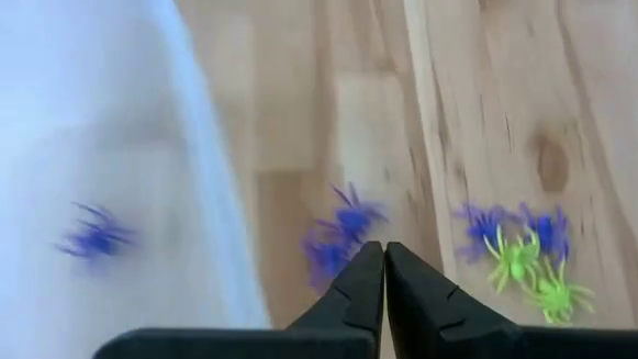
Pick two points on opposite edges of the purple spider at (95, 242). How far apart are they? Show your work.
Real size ≈ 2.4 cm
Edges: (88, 260), (109, 212)
Apparent size = √((109 − 88)² + (260 − 212)²) = 52 px
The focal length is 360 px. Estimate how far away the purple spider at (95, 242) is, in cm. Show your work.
Distance = focal length × real size ÷ apparent size = 360 × 2.4 ÷ 52 = 16.6 cm
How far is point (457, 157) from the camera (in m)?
0.18
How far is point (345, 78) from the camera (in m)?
0.19
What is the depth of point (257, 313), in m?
0.16
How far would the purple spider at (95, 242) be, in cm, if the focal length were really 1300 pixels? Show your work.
Distance = focal length × real size ÷ apparent size = 1300 × 2.4 ÷ 52 = 60.0 cm
